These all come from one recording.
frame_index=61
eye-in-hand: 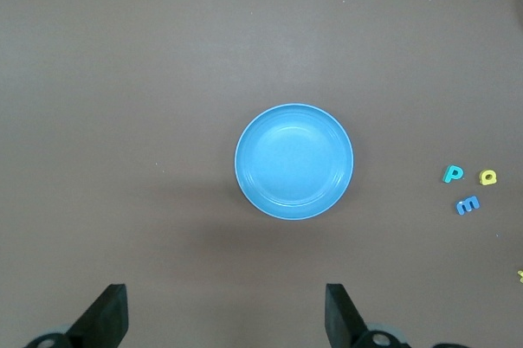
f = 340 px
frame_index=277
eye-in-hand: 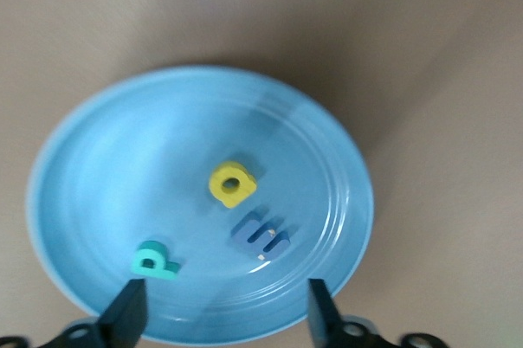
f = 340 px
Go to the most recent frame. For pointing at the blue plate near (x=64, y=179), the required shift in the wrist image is up.
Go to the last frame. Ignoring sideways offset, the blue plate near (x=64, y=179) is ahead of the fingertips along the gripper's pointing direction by 2.7 centimetres.
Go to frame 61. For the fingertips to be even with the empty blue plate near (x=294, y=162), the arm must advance 41.8 centimetres.
